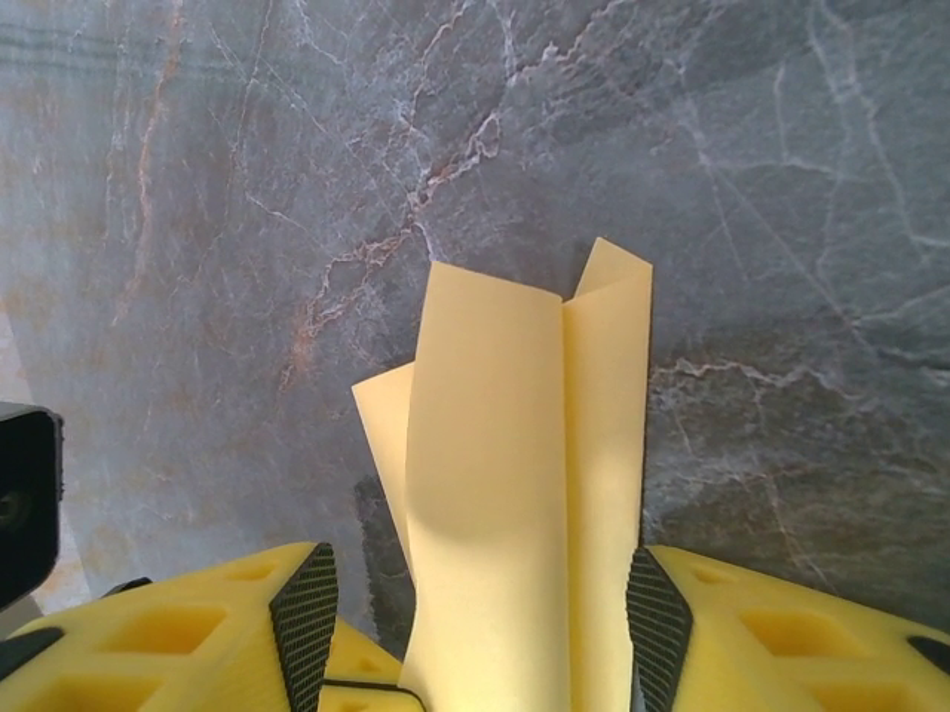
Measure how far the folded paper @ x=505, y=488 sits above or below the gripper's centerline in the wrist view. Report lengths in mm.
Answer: 12 millimeters up.
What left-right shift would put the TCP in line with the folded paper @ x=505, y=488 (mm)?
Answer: Looks like 4 millimeters to the right.
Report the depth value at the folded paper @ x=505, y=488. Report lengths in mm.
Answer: 92 millimeters, roughly.
